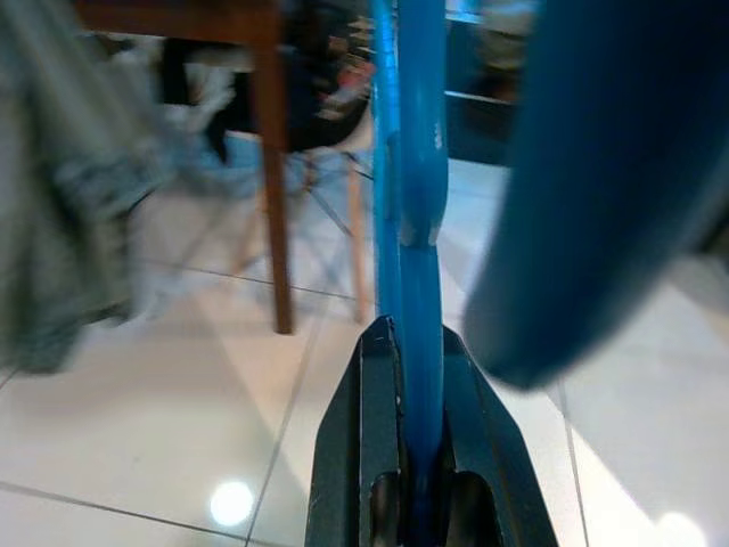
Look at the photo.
Taking depth into account, the point at (531, 494) and the point at (661, 483) are 1058 mm apart.
Taking depth into account, the point at (191, 524) and the point at (297, 339) are 414 mm apart.
Taking depth into account, the point at (387, 377) and the point at (60, 360) are 1129 mm apart.
The z-distance from the camera to the point at (297, 339) is 1061 mm.
The distance from the camera to the point at (661, 483) minus the distance to the point at (387, 377) comes out to 808 mm.
Measured from the camera, the closer of the point at (60, 360) and the point at (531, 494) is the point at (531, 494).
Depth-wise, of the point at (191, 524) and the point at (431, 411), the nearer is the point at (431, 411).
